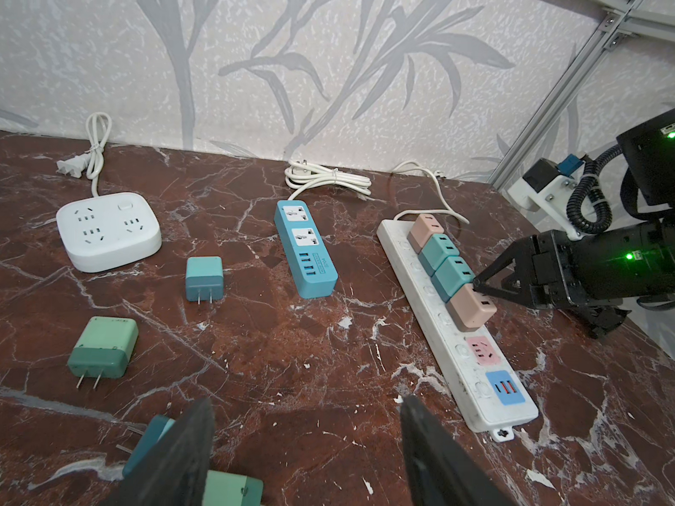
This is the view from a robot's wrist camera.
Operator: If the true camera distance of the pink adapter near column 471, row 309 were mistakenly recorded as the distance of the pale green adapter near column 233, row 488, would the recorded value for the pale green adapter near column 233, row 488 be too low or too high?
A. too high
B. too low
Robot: A
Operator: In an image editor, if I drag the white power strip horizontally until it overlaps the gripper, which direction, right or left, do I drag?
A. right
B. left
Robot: B
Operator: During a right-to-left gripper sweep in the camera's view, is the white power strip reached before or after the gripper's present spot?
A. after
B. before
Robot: B
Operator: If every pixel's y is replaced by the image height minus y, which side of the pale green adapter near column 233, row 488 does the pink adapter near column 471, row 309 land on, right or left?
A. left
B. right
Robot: B
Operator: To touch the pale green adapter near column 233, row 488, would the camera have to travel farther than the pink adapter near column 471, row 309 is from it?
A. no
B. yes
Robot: A
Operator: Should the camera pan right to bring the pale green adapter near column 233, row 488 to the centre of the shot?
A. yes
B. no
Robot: B
